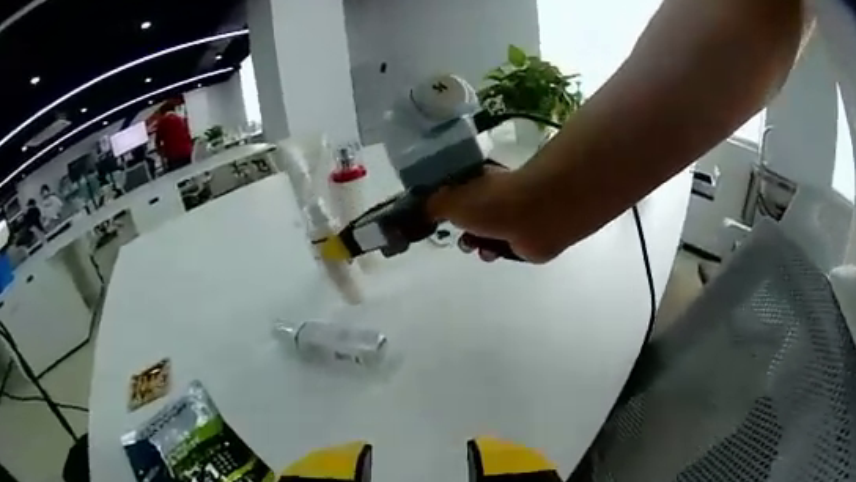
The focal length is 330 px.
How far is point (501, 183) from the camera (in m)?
0.209
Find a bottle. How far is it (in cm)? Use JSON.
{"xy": [321, 341], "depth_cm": 28.6}
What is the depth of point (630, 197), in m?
0.177
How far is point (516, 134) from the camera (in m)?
1.089
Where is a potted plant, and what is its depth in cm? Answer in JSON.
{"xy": [527, 85], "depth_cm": 92.6}
